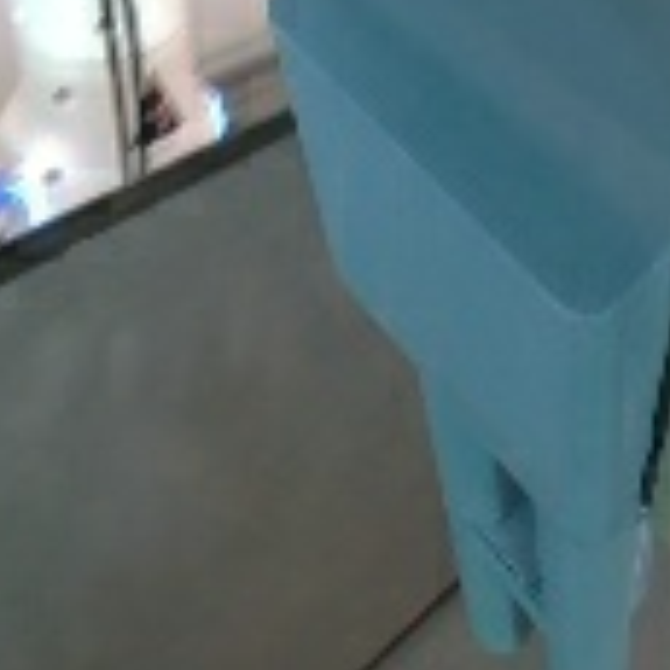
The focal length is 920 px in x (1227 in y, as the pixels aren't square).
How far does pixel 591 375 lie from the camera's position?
0.114 m

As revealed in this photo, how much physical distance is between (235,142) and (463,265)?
1.321 ft

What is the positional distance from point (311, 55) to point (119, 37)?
19.45 inches

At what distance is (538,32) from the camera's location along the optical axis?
0.134m

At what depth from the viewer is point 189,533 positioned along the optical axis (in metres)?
0.449

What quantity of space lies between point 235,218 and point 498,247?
0.380 m

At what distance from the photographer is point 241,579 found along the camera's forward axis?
1.497 feet

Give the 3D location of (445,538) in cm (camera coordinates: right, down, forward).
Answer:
(6.3, 8.7, 51.2)

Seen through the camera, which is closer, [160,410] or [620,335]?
[620,335]

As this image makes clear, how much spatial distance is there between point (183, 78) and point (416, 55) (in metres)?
0.541

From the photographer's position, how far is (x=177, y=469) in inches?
17.78

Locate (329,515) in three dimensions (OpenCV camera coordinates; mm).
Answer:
(-3, 72, 483)

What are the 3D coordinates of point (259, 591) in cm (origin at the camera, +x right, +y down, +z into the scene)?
(-3.8, 9.6, 45.9)

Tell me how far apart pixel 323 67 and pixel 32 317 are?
32.7 cm

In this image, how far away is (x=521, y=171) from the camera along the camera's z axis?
0.403 ft

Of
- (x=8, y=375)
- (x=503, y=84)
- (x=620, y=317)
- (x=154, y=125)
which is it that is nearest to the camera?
(x=620, y=317)

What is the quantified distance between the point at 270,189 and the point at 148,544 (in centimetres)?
15.4

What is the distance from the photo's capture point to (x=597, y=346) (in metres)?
0.111

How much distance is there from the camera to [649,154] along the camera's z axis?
0.396 feet

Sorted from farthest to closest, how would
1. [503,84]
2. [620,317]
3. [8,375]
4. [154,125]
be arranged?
[154,125] > [8,375] > [503,84] > [620,317]

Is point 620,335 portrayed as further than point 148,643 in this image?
No

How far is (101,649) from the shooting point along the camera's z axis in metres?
0.421

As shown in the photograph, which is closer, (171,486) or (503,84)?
(503,84)
